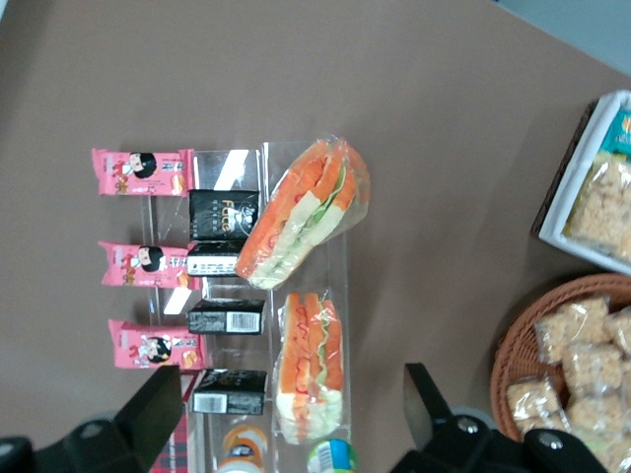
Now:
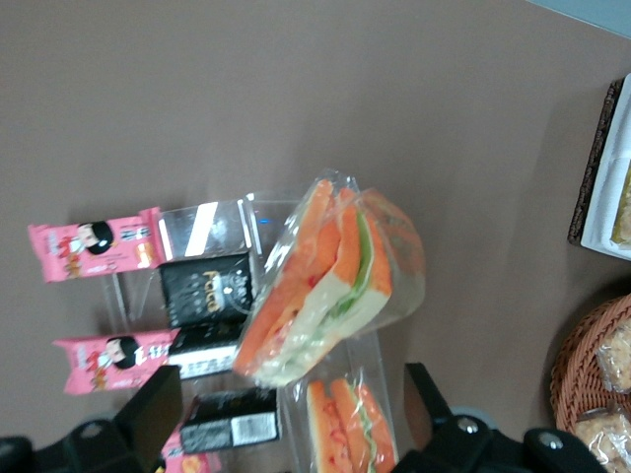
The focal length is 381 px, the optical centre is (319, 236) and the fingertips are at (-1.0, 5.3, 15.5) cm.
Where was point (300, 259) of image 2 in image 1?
[290, 180]
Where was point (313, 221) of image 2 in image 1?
[305, 159]
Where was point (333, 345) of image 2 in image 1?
[307, 251]
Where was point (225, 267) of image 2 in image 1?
[239, 199]
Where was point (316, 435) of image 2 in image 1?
[287, 324]
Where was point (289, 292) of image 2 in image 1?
[280, 206]
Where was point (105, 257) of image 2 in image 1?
[147, 181]
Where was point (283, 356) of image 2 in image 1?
[272, 259]
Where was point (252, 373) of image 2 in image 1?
[248, 276]
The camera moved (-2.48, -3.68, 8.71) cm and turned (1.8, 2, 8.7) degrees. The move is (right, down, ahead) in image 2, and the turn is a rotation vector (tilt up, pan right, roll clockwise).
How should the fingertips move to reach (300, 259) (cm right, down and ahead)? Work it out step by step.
In image 1: (290, 180)
Lens distortion: small
Corrected for the turn = (290, 180) rotated by (-1.8, -2, -8.7) degrees = (270, 198)
Disparity in y = 198 − 259 = -61 px
Pixels from centre = 198 − 236 = -38 px
Depth = (focal length × move down − pixels from centre × move ahead) / disparity = (381 × (-3.68) − (-38) × 8.71) / (-61) = (-1402.08 − (-330.98)) / (-61) = -1071.1 / (-61) = 17.6 cm
Right of the camera = (x − centre x) × depth / focal length = (300 − 319) × 17.6 / 381 = -0.9 cm
Down from the camera = (y − centre y) × depth / focal length = (259 − 236) × 17.6 / 381 = 1.1 cm
From the fingertips = (right, down, depth) − fingertips = (-0.9, 1.1, 17.6) − (-1.0, 5.3, 15.5) = (0.1, -4.2, 2.1) cm
Is that point where the fingertips would close? no
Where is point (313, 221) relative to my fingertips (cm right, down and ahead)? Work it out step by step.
In image 1: (305, 159)
Lens distortion: small
Corrected for the turn = (305, 159) rotated by (-1.8, -2, -8.7) degrees = (281, 175)
Disparity in y = 175 − 221 = -46 px
Pixels from centre = 175 − 236 = -61 px
Depth = (focal length × move down − pixels from centre × move ahead) / disparity = (381 × (-3.68) − (-61) × 8.71) / (-46) = (-1402.08 − (-531.31)) / (-46) = -870.77 / (-46) = 18.9 cm
Right of the camera = (x − centre x) × depth / focal length = (313 − 319) × 18.9 / 381 = -0.3 cm
Down from the camera = (y − centre y) × depth / focal length = (221 − 236) × 18.9 / 381 = -0.7 cm
From the fingertips = (right, down, depth) − fingertips = (-0.3, -0.7, 18.9) − (-1.0, 5.3, 15.5) = (0.7, -6.0, 3.4) cm
Is that point where the fingertips would close? no
